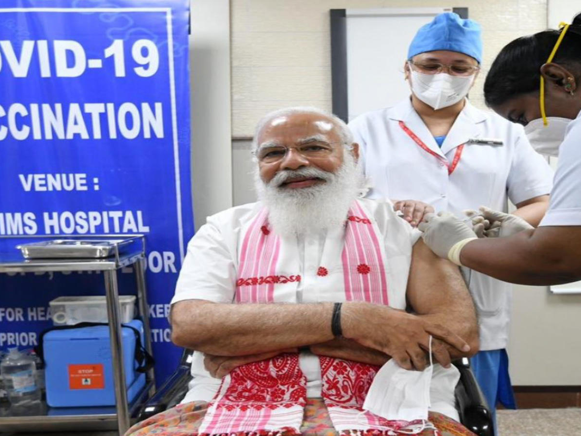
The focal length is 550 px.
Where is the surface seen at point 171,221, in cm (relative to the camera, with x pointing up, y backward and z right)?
(-2, -270, -58)

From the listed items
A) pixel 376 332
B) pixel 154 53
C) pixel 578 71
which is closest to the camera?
pixel 578 71

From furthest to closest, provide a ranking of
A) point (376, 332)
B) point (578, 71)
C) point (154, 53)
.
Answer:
1. point (154, 53)
2. point (376, 332)
3. point (578, 71)

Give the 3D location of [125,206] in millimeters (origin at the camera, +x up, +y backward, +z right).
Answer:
(57, -2684, -796)

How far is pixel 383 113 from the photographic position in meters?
2.10

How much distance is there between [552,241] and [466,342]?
50 centimetres

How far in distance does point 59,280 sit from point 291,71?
159 centimetres

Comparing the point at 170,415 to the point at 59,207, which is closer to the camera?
the point at 170,415

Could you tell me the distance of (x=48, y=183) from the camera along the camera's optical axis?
8.77ft

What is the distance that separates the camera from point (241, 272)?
66.0 inches

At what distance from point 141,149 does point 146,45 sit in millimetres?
486

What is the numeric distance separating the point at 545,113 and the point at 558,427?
7.02 feet

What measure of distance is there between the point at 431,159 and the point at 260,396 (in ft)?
3.31

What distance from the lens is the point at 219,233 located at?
1.76m

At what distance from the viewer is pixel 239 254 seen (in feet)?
5.59

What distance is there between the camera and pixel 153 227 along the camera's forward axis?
2.70 meters

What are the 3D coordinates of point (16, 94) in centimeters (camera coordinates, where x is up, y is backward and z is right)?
(58, -264, -129)

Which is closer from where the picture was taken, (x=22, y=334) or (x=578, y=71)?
(x=578, y=71)

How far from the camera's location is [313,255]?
1692 mm

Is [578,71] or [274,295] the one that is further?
[274,295]

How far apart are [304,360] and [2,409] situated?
176 cm

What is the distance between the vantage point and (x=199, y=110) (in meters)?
2.87

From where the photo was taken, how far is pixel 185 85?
8.65ft
